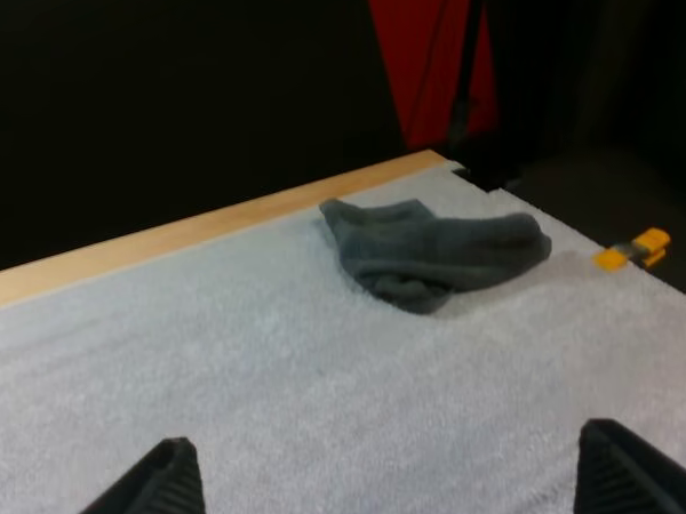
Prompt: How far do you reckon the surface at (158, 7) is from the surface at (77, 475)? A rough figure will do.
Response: Around 62 centimetres.

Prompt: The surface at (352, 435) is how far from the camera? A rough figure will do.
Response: Around 50 centimetres.

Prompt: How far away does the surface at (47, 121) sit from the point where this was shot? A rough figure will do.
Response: Around 88 centimetres.

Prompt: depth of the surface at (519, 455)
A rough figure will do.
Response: Around 48 centimetres.

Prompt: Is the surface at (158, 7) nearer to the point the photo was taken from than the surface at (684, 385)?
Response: No.

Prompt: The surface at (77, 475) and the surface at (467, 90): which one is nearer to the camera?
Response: The surface at (77, 475).

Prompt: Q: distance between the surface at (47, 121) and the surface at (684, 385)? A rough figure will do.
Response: Around 76 centimetres.

